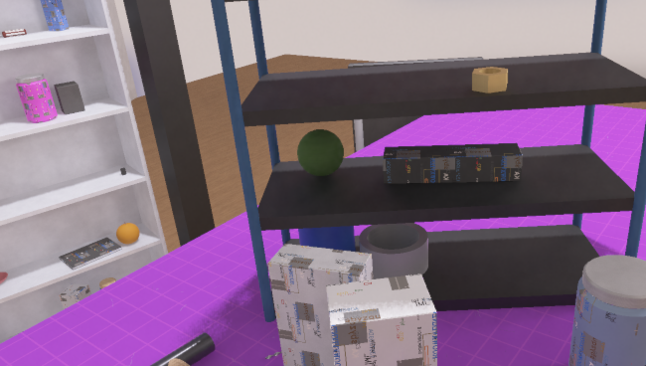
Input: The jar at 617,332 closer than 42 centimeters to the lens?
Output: no
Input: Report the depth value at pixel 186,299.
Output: 84.4 centimeters, roughly.
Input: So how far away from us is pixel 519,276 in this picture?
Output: Close to 78.0 centimeters.
